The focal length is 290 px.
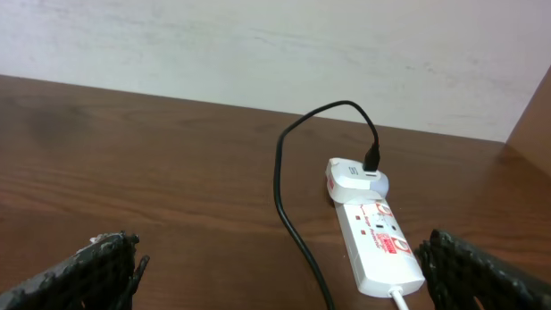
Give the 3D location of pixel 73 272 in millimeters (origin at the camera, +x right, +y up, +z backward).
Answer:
(-47, -27, -67)

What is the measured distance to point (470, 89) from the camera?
600 mm

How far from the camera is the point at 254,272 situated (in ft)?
0.900

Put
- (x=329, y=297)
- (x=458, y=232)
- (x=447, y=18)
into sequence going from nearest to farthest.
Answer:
1. (x=329, y=297)
2. (x=458, y=232)
3. (x=447, y=18)

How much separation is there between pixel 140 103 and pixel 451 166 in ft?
1.942

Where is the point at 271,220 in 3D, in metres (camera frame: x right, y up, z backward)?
(-0.004, -0.076, -0.337)

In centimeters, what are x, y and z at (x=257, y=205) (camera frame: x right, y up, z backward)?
(-2.2, -6.1, -35.6)

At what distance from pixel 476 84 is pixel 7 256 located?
2.536ft

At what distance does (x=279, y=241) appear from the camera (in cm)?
31.1

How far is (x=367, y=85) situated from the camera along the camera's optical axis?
0.595 metres

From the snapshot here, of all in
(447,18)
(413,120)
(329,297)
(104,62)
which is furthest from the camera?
(413,120)

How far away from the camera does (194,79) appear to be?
587 millimetres

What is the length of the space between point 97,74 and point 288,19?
39.6cm

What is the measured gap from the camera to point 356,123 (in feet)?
2.008

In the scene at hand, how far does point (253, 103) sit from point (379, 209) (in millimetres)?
370

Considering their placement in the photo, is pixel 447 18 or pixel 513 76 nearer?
pixel 447 18

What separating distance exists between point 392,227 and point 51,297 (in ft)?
1.022

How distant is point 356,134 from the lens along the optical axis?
1.845 ft

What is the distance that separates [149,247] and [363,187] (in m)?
0.238

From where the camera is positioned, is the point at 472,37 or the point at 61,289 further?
the point at 472,37

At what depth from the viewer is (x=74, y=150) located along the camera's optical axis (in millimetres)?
404

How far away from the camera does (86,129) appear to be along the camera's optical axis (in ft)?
1.498

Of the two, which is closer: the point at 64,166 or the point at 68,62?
the point at 64,166
